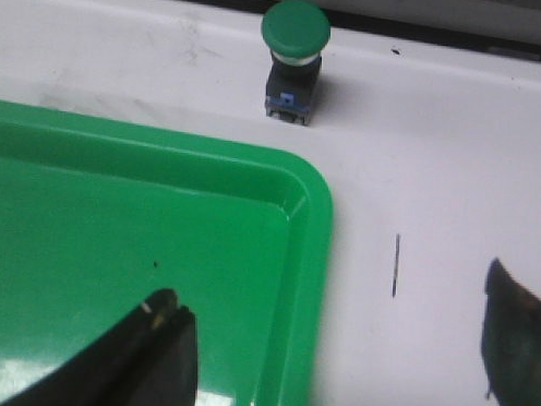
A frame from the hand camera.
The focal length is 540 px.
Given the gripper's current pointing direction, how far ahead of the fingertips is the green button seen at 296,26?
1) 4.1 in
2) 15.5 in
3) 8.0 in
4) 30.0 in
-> 3
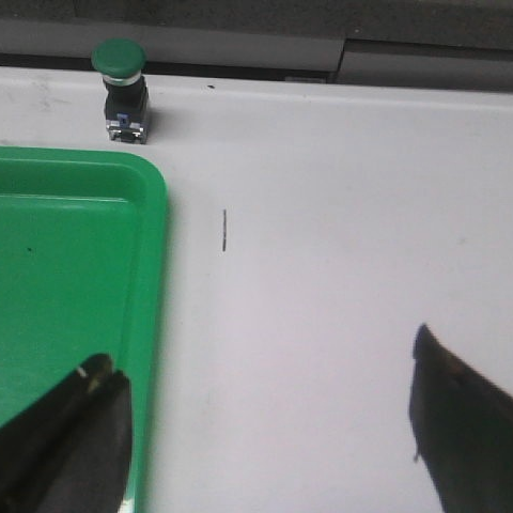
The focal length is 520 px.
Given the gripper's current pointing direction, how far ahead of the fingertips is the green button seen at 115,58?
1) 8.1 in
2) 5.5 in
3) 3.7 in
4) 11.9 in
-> 4
